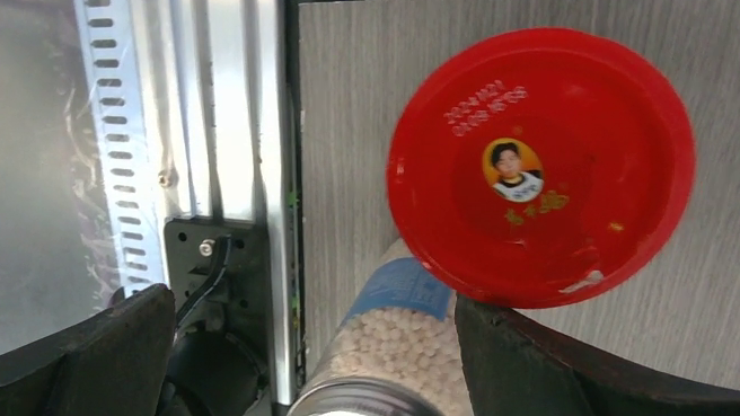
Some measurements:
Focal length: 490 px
How far does the camera sit from the blue-labelled shaker at pixel (401, 354)?
Answer: about 163 millimeters
How far does the camera sit from the red-lidded jar at pixel (540, 167)?
Answer: about 109 millimeters
Is the blue-labelled shaker at pixel (401, 354) located at the right of the gripper, in this picture? (Y/N)
Answer: Y
Left or right: which way must the jaws travel to line up with the red-lidded jar at pixel (540, 167)?
Answer: right
